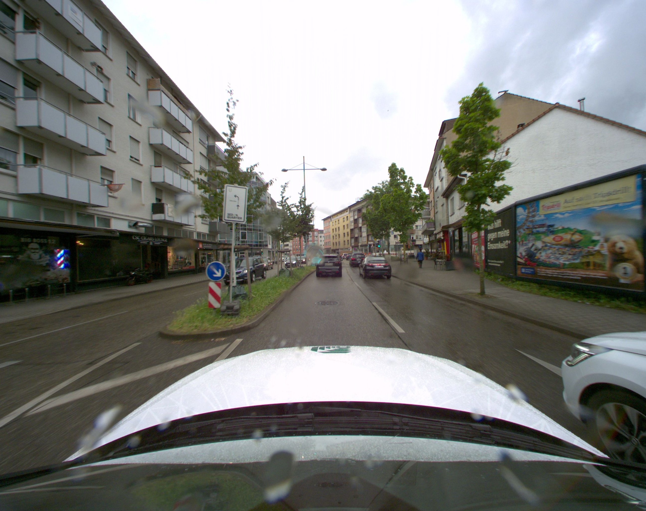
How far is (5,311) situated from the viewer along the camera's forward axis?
849 centimetres

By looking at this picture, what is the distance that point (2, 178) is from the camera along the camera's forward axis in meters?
9.75

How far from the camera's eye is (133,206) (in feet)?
53.8

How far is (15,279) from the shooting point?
10.1 metres

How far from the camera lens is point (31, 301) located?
34.1 feet

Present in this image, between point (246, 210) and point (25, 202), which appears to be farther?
point (25, 202)

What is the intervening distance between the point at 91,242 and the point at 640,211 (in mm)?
21342

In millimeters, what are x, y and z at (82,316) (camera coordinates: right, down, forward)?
(-7441, 1861, 7337)

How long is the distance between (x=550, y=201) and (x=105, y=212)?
21128 mm

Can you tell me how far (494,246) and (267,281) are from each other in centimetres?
1069

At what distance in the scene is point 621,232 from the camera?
5.60 meters

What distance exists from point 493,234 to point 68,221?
2115cm

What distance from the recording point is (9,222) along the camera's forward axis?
323 inches

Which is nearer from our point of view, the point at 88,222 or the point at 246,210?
the point at 246,210

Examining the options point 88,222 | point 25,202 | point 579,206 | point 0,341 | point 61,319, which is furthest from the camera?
point 88,222

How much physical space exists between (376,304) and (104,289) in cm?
1592

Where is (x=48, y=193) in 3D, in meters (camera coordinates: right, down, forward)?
(-12.04, -2.57, 10.45)

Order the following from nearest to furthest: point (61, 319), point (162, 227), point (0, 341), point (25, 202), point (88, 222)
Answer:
point (0, 341)
point (61, 319)
point (25, 202)
point (88, 222)
point (162, 227)

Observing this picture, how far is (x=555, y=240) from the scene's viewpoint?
23.8 feet

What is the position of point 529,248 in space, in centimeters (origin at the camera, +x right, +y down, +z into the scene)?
(689, -20, 822)

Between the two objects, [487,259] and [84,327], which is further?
[487,259]

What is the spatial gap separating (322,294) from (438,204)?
86.9 feet

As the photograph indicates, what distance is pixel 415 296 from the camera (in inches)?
342
